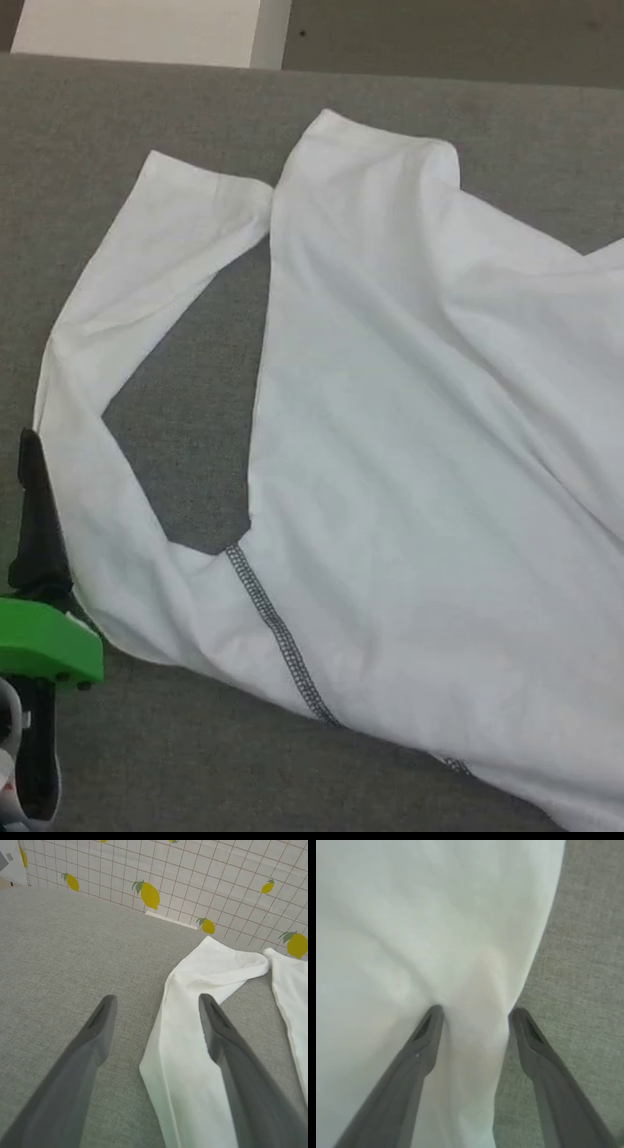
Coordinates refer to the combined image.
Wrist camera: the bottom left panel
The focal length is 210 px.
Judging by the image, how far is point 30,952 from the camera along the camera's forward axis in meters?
0.217

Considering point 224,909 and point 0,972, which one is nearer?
point 0,972

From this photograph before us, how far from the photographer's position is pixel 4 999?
17.0cm

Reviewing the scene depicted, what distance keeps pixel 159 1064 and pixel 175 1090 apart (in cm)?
2.0

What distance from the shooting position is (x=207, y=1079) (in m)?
0.155

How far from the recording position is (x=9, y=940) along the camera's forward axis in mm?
226

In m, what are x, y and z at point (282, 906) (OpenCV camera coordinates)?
(0.444, -0.301, 0.713)

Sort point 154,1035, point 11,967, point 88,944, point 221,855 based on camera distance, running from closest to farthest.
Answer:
point 154,1035, point 11,967, point 88,944, point 221,855

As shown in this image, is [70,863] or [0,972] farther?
[70,863]

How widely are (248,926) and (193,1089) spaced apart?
78.6cm

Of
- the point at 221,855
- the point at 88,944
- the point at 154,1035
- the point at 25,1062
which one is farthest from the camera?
the point at 221,855

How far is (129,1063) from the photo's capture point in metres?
0.153

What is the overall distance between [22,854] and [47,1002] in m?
0.992

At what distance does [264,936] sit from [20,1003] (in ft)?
2.784

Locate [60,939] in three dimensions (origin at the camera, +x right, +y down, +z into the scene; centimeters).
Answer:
(-11.0, -6.4, 24.3)

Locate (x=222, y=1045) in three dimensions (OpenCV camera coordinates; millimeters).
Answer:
(27, 20, 84)

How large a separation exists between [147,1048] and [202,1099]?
0.051 metres

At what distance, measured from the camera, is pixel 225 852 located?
65.5cm

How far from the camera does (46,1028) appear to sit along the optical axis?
0.159 meters

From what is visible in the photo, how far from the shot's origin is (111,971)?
0.218 meters

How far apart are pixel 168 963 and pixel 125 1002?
8.4 cm

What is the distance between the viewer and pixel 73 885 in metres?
0.863
